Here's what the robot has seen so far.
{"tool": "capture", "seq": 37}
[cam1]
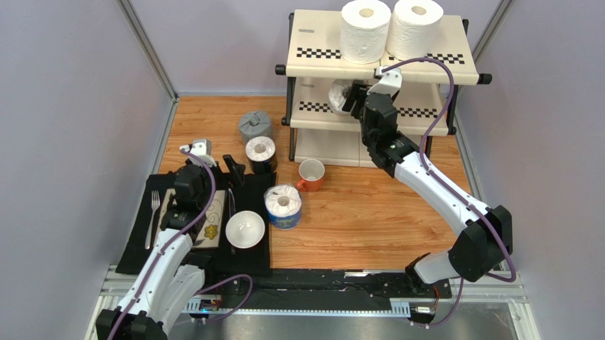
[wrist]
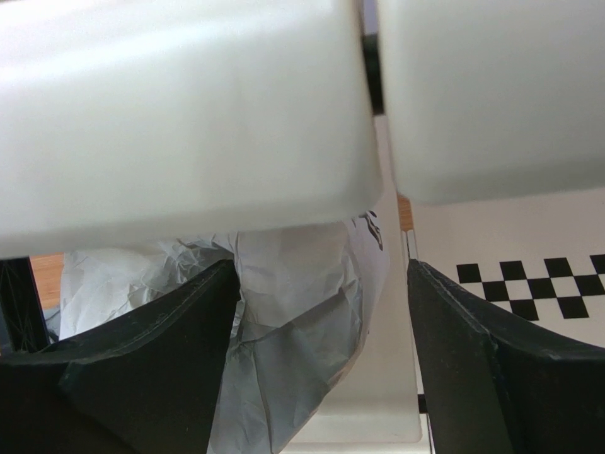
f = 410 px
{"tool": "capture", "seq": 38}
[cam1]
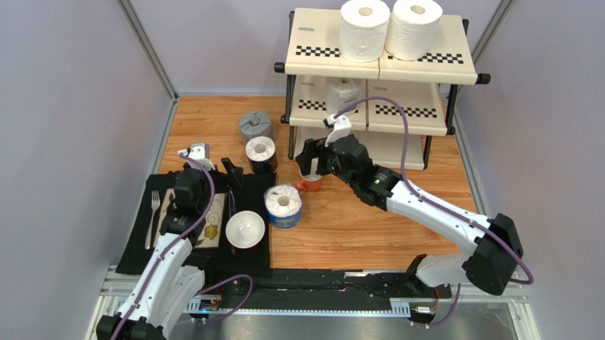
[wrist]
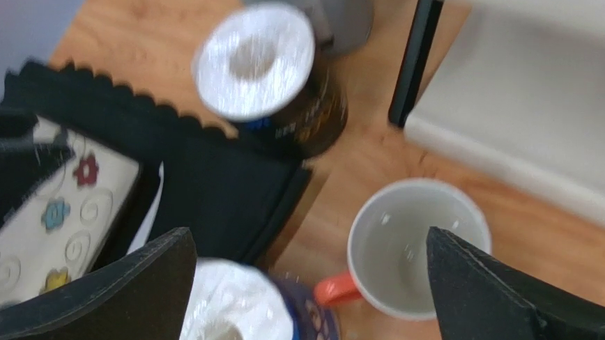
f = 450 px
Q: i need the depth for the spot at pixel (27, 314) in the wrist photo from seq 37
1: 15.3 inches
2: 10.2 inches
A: 2: 10.2 inches
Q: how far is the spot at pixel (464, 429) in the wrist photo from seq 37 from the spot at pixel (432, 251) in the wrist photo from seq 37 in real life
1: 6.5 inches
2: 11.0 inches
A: 1: 6.5 inches
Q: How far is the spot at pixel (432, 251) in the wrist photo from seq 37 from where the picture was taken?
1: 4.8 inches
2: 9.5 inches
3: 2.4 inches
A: 2: 9.5 inches
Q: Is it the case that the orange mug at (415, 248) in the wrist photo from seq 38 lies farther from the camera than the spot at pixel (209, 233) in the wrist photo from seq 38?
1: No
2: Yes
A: 1: No
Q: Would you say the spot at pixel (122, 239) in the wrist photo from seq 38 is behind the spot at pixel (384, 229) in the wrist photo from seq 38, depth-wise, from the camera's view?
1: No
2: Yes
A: 2: Yes
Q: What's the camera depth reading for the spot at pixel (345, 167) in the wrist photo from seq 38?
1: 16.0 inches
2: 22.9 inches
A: 1: 16.0 inches
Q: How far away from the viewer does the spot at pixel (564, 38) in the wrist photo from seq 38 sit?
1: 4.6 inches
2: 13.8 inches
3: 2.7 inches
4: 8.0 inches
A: 2: 13.8 inches
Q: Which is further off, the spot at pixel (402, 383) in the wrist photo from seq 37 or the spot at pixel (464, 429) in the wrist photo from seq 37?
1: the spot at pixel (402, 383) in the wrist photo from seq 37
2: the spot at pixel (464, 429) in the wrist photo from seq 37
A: 1: the spot at pixel (402, 383) in the wrist photo from seq 37
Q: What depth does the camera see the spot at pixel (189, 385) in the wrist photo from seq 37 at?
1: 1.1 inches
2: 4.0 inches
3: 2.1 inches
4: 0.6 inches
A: 2: 4.0 inches
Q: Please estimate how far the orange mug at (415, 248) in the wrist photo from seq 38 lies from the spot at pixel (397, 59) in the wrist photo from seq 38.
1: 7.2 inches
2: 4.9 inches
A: 1: 7.2 inches
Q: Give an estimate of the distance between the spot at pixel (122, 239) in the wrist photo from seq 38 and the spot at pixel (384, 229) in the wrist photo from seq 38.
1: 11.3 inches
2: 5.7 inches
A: 1: 11.3 inches
